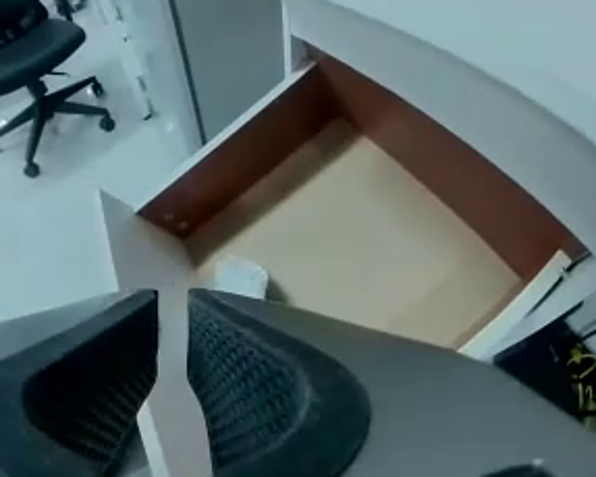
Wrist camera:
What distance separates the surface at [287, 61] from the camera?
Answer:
312mm
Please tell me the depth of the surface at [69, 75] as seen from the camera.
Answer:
1304mm
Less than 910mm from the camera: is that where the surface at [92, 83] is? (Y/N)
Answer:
N
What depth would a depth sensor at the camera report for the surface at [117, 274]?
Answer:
246mm
